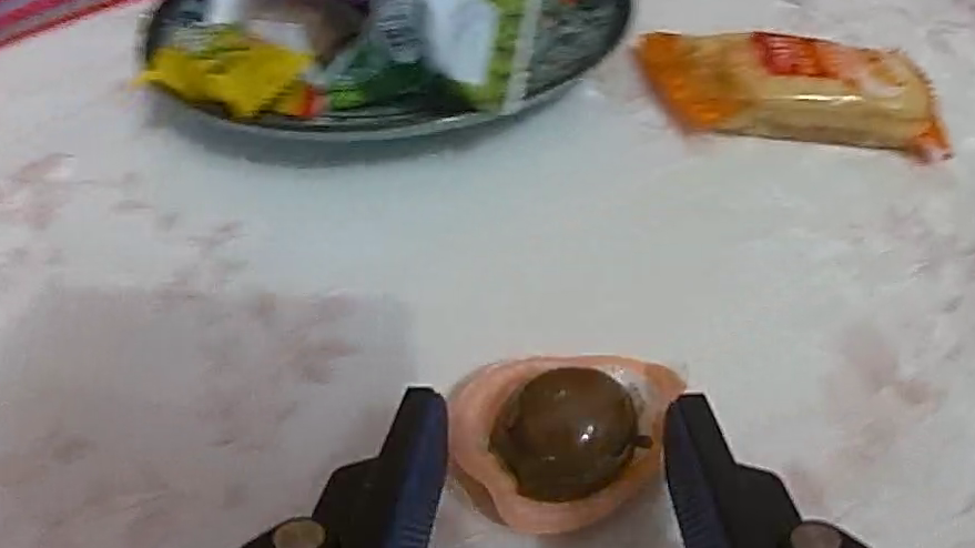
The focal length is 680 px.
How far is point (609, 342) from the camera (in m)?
0.15
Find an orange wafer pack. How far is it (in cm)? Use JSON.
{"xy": [772, 84], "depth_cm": 19.4}
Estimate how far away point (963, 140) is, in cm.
21.4
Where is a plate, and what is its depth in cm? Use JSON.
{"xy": [587, 4], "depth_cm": 22.7}
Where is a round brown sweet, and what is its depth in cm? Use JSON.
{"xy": [568, 429], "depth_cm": 11.8}
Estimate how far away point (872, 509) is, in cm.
11.9
